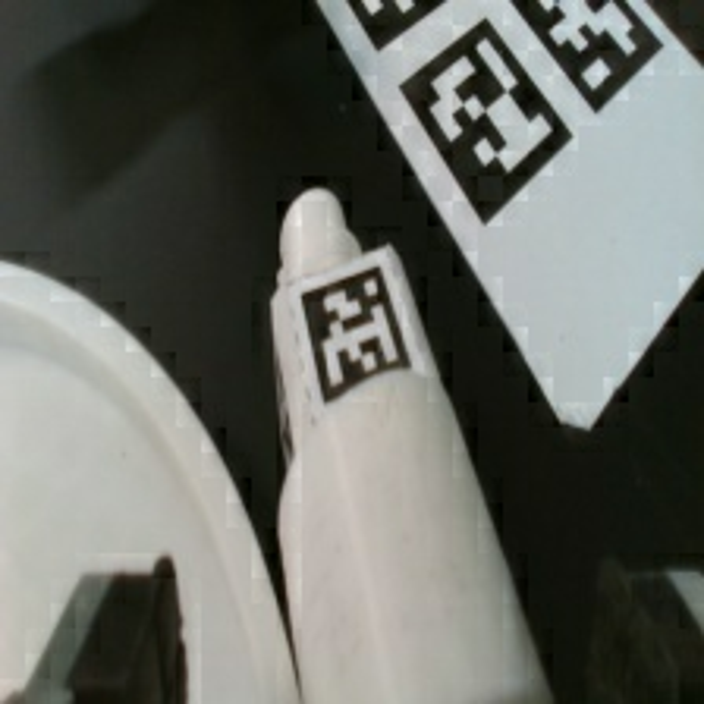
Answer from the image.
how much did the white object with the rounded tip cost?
Can't tell from a photo.
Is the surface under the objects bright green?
No, it's dark, close to black.
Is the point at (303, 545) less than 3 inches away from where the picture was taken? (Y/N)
N
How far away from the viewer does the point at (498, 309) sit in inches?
Roughly 6.4 inches.
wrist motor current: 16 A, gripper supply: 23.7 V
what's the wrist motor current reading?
The wrist motor current is 16 A.
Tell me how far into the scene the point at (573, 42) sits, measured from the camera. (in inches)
8.4 inches or so.
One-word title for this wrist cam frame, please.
Markers
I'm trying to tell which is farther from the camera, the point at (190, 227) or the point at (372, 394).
The point at (190, 227) is the more distant one.
